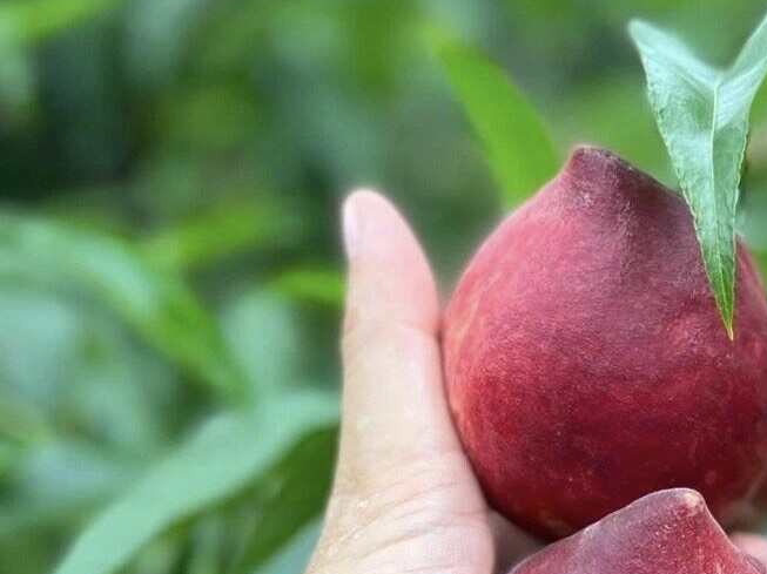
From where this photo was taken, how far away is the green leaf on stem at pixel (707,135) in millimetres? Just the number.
347

